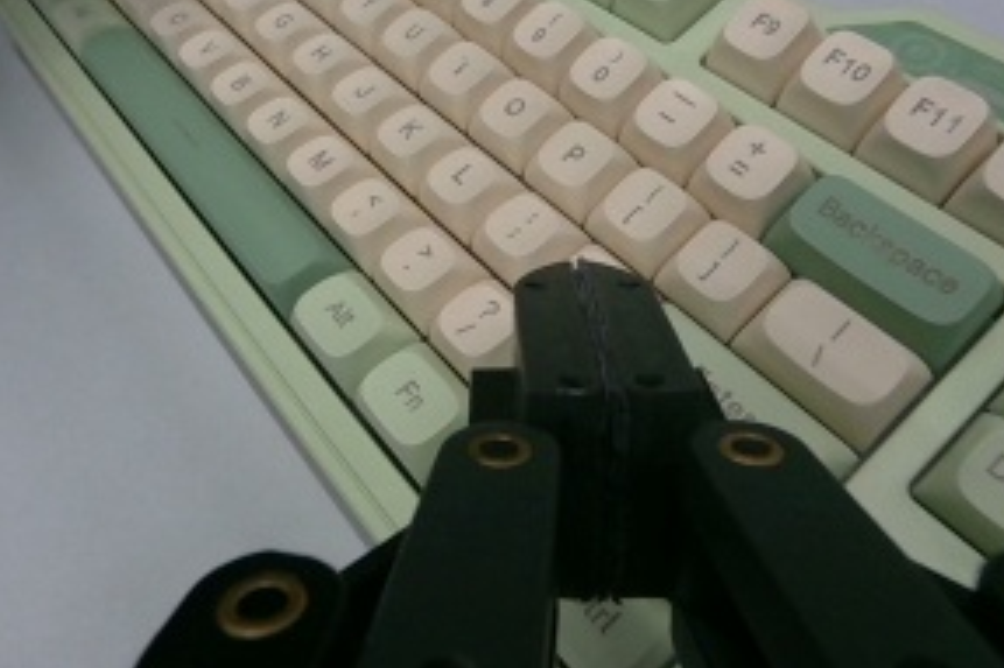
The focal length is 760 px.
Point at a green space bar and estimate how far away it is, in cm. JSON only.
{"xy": [285, 253], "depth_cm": 15.8}
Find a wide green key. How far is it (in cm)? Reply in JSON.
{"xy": [848, 243], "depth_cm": 13.0}
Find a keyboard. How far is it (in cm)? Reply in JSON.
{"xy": [414, 78], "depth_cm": 18.0}
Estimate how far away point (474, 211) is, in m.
0.153
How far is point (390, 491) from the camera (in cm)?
13.2
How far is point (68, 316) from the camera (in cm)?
19.6
